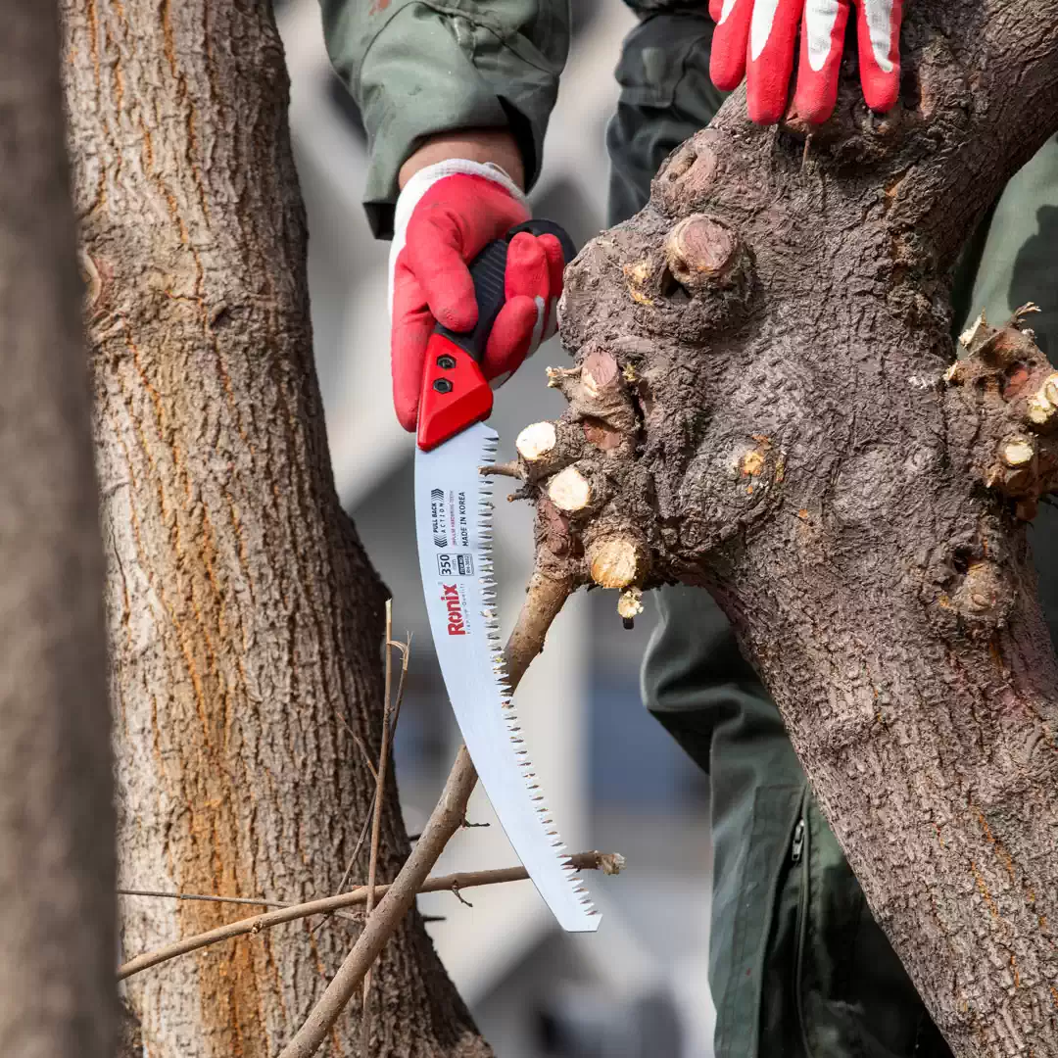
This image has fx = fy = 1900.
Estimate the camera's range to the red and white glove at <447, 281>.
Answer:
The depth is 129 centimeters.
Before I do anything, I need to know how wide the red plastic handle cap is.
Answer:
It measures about 5 centimeters.
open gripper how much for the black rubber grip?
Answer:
Approximately 3 centimeters.
